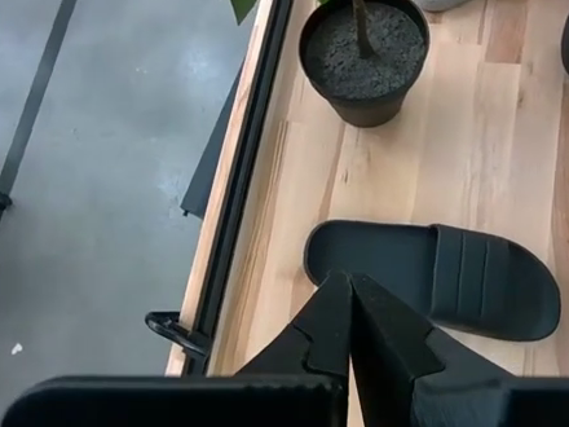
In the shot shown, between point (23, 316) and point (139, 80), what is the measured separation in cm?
109.4

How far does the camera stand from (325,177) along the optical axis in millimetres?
464

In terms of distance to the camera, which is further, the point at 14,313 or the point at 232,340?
the point at 14,313

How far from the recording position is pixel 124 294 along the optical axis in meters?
1.66

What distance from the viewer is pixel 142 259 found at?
1.68 meters

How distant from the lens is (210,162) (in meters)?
0.95

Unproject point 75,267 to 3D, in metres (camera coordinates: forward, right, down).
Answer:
(1.754, -0.841, 0.218)

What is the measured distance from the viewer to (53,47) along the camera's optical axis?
210.7 cm

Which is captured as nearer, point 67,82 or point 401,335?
point 401,335

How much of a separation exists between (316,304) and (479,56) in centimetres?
46.5

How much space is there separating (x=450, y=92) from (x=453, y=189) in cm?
11.1

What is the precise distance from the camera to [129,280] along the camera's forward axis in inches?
65.89

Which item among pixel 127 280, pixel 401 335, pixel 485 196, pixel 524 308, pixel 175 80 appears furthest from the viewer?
pixel 175 80

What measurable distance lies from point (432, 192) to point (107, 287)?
1.55 metres

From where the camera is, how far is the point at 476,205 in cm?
41.4

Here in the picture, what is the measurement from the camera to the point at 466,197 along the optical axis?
41.8 centimetres

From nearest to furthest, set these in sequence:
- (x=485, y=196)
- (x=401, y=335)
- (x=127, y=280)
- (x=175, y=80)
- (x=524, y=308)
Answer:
(x=401, y=335) → (x=524, y=308) → (x=485, y=196) → (x=127, y=280) → (x=175, y=80)

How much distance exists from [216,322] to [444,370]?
1.367 feet

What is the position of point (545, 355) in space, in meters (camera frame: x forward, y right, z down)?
(0.367, 0.242, 0.132)

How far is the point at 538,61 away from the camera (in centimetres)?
43.2

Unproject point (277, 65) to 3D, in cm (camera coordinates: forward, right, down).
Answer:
(51.2, -0.8, -17.9)

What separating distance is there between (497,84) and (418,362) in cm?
46.2
